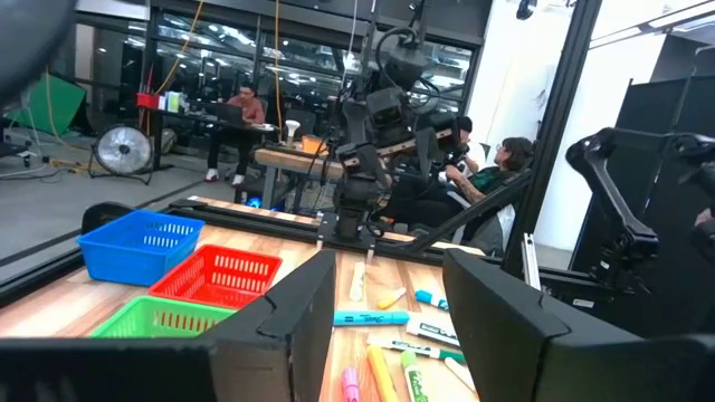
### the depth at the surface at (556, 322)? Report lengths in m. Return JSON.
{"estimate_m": 0.06}

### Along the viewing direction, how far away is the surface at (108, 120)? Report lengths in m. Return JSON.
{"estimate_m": 3.95}

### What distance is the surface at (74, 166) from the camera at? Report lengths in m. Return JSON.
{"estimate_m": 3.64}

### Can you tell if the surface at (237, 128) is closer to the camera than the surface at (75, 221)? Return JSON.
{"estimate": false}

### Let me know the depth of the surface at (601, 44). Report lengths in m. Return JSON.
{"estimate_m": 3.40}

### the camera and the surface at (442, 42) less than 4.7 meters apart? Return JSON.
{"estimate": true}

